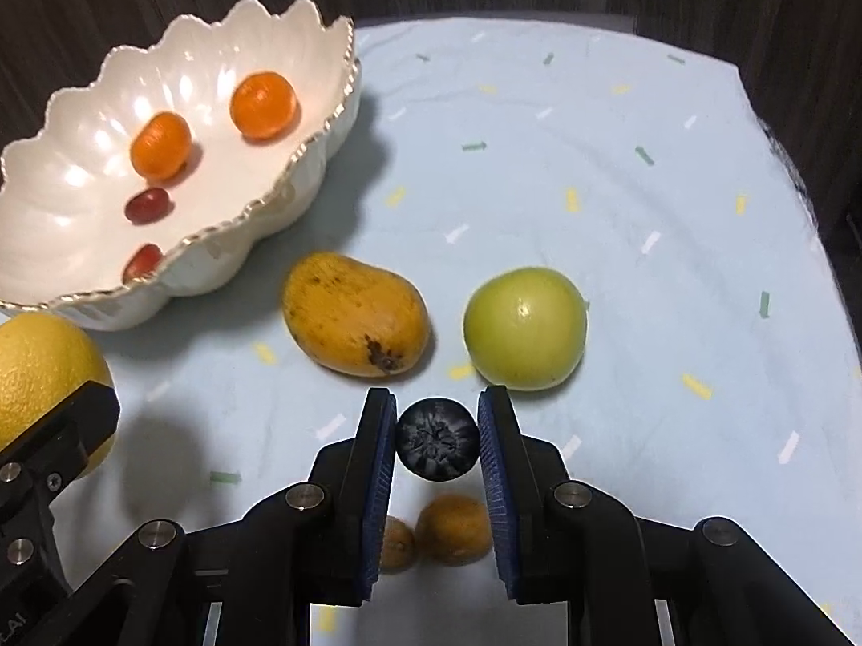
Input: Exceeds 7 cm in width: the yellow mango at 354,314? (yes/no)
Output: No
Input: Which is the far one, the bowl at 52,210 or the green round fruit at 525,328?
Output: bowl
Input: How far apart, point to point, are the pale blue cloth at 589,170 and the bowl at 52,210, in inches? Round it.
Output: 14
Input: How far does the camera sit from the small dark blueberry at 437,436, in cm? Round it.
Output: 11
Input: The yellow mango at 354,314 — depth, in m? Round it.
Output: 0.19
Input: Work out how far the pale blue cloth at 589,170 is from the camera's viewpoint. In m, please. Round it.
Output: 0.26
